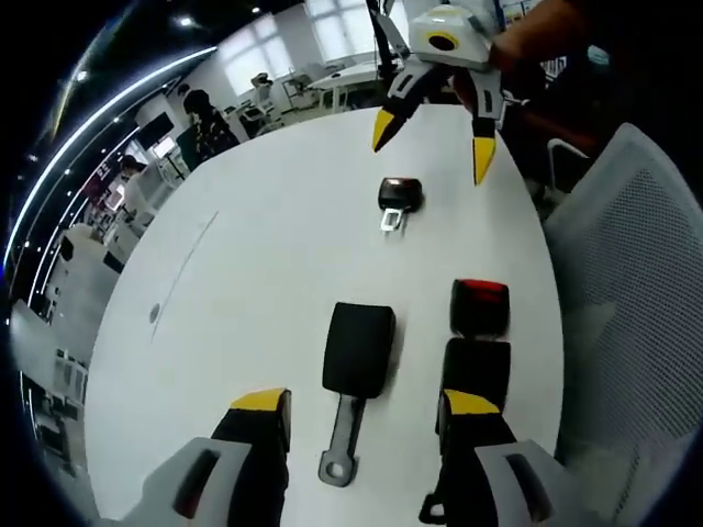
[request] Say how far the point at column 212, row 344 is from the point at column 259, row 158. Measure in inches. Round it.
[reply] 20 inches.
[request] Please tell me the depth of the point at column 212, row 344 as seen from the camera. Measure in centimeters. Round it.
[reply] 24 centimeters.
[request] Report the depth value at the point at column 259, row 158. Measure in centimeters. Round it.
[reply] 53 centimeters.
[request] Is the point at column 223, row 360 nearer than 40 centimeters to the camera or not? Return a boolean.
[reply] True
